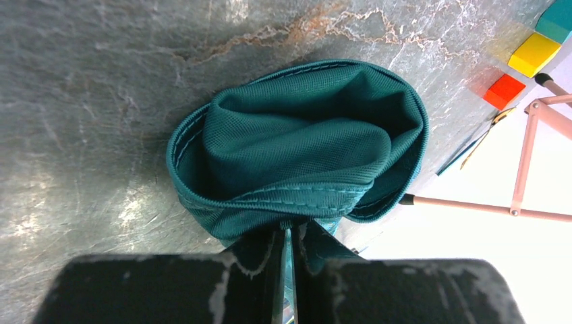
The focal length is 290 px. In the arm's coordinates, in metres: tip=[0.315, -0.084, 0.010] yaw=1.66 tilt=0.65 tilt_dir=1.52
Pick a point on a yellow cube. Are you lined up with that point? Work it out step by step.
Yellow cube: at (539, 48)
Spot straight below the gripper: (280, 191)
Error right in the image ~ 0.279 m
Error up in the image ~ -0.023 m, ignoring height (the point only appears above the landing spot because of the viewpoint)
Image right, in the arm's axes = (cos(yaw), sin(yaw)) = (cos(1.66), sin(1.66)) = (-0.089, 0.996)
Image up, in the arm's axes = (-sin(yaw), cos(yaw)) = (-0.996, -0.089)
Move = error right * image right + error up * image up = 0.279 * (-0.089, 0.996) + (-0.023) * (-0.996, -0.089) = (-0.002, 0.280) m
Target = tip + move = (0.315, -0.084) + (-0.002, 0.280) = (0.313, 0.196) m
Distance to move = sqrt((-0.002)**2 + 0.280**2) = 0.280 m
Lined up (within 0.02 m)? 0.280 >= 0.02, so no
